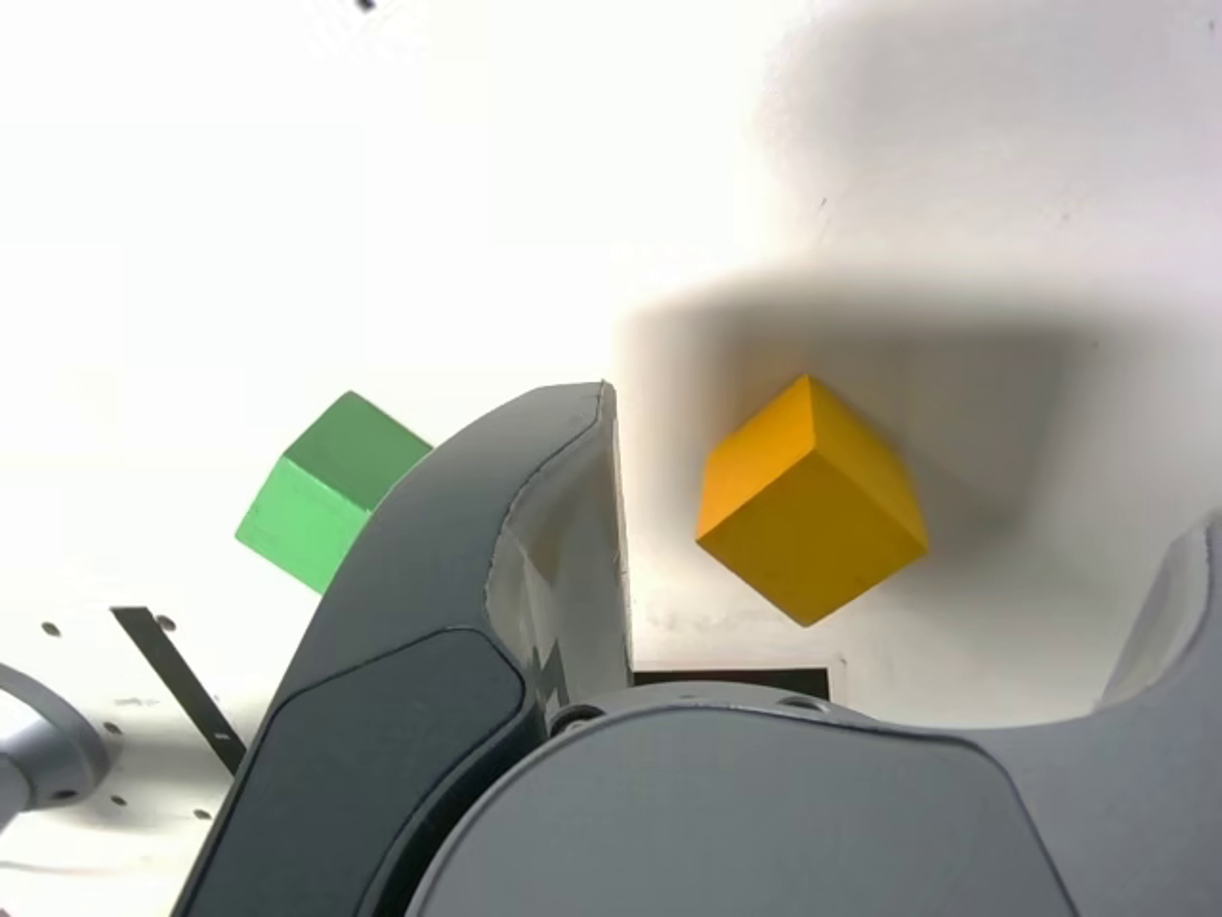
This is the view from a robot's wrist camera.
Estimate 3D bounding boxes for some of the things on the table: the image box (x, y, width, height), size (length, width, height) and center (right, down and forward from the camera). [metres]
- orange cube: [697, 376, 231, 251]; [0.042, 0.041, 0.041]; [0.052, 0.008, 0.198] m

